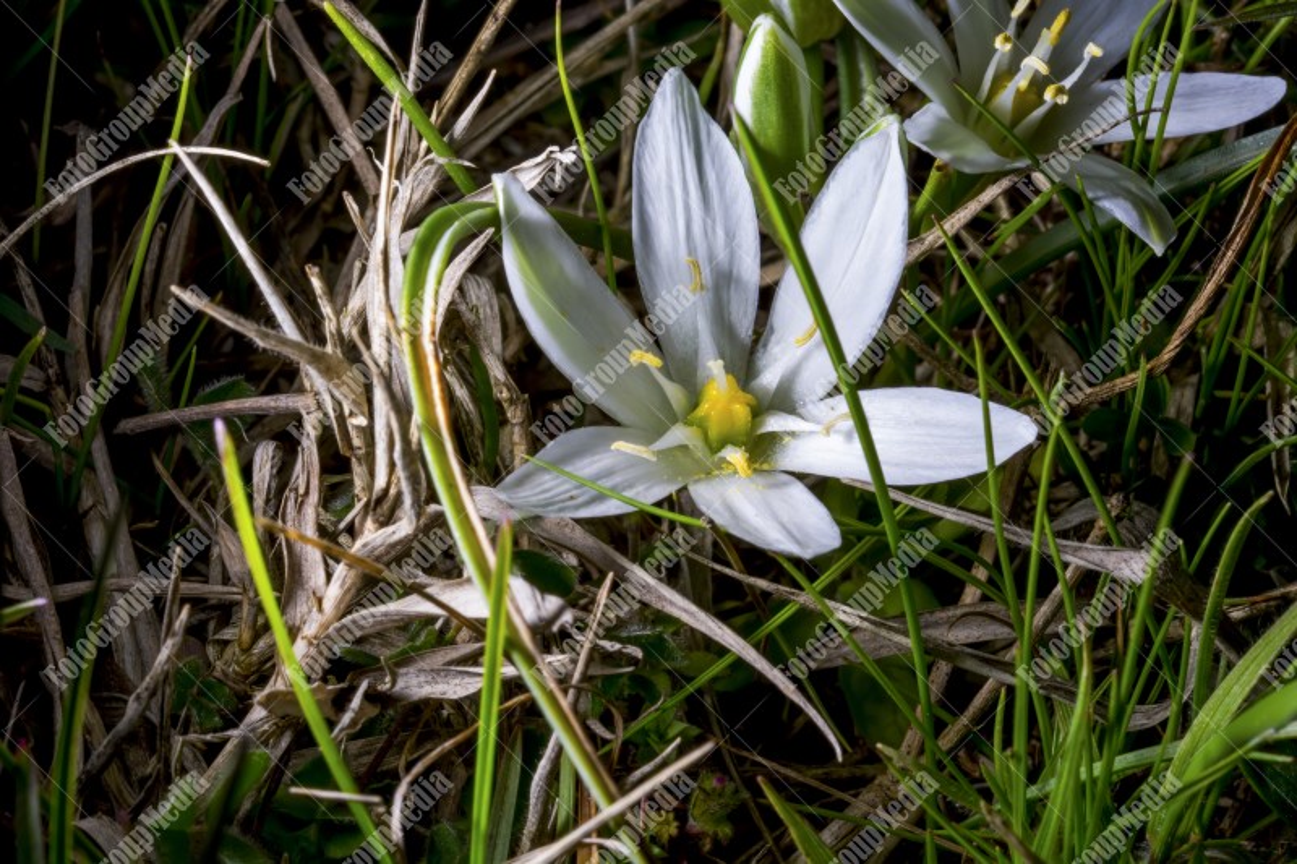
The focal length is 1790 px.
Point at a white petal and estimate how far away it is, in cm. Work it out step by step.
Pixel: (696, 230)
Endpoints: (673, 68), (699, 386)
Size in the image = √((699 − 673)² + (386 − 68)²) = 319 px
Actual size ≈ 2.1 cm
Depth = focal length × actual size ÷ size in the image = 1790 × 2.1 ÷ 319 = 11.8 cm
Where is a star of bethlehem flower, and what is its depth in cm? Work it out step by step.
Pixel: (714, 357)
Endpoints: (500, 206), (971, 474)
Size in the image = √((971 − 500)² + (474 − 206)²) = 542 px
Actual size ≈ 3.5 cm
Depth = focal length × actual size ÷ size in the image = 1790 × 3.5 ÷ 542 = 11.6 cm
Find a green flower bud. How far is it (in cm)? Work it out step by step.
Pixel: (775, 96)
Endpoints: (764, 15), (787, 174)
Size in the image = √((787 − 764)² + (174 − 15)²) = 161 px
Actual size ≈ 1.1 cm
Depth = focal length × actual size ÷ size in the image = 1790 × 1.1 ÷ 161 = 12.2 cm
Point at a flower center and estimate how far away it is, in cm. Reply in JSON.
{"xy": [723, 410], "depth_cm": 11.8}
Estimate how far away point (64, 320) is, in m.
0.132
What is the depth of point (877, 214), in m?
0.114
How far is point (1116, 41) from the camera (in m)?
0.132
